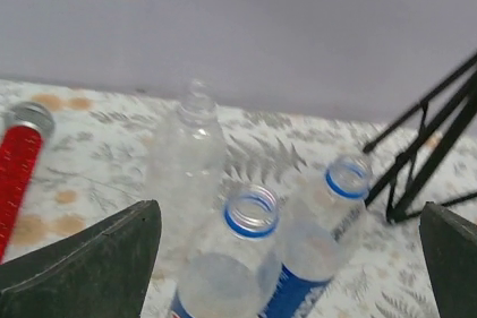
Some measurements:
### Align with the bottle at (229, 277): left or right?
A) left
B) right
A)

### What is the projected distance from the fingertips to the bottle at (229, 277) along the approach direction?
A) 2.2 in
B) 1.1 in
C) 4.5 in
B)

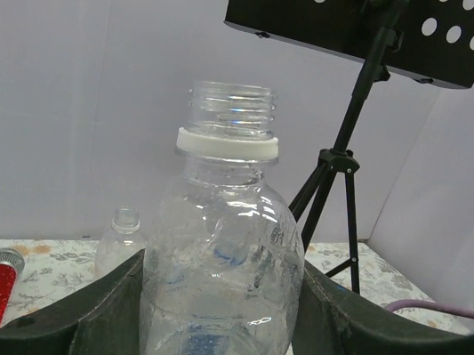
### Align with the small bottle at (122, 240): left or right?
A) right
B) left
B)

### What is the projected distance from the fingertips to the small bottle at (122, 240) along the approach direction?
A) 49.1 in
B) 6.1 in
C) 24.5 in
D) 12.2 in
B)

